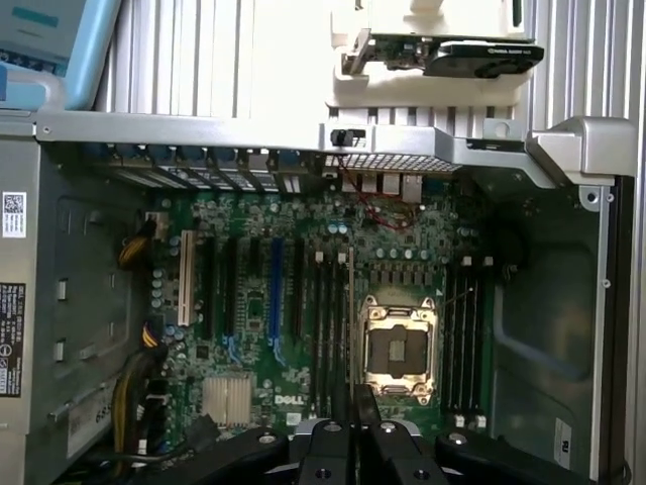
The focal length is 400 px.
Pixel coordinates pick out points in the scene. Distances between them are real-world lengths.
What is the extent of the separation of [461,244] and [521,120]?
5.79 inches

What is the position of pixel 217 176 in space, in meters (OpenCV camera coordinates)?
(-0.079, -0.054, 0.301)

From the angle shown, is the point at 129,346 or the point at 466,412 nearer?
the point at 129,346

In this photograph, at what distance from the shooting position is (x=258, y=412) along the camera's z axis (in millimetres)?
372

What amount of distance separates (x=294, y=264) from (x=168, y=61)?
23.6 centimetres

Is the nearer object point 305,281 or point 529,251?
point 529,251

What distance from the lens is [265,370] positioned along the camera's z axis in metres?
0.373

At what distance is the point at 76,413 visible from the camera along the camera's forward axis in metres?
0.270

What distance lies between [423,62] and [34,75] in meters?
0.290

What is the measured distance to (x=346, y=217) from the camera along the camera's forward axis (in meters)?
0.375

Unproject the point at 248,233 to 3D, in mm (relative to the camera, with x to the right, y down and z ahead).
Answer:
(-69, -12, 374)

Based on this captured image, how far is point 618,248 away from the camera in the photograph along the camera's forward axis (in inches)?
9.04

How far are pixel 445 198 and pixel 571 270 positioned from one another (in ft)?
0.452

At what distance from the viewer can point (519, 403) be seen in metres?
0.332

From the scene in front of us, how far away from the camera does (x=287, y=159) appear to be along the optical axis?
258 mm

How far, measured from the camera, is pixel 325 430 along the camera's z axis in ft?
0.357

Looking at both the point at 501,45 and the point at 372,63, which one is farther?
the point at 372,63

